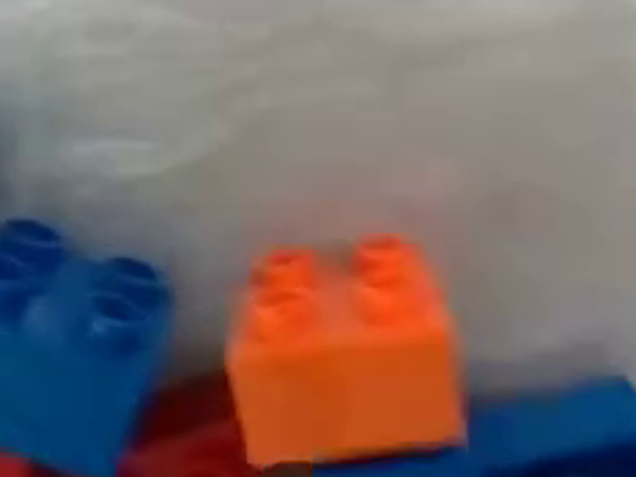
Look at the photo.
Operator: A hand reaching in from which edge of the photo is less likely to knock the small blue brick @ (568, 442), right or left?
Robot: left
Operator: If something is placed just left of the orange two-by-two block @ (341, 344) in the picture, is it on the side of the orange two-by-two block @ (341, 344) that faces the small blue brick @ (568, 442)?
Robot: no
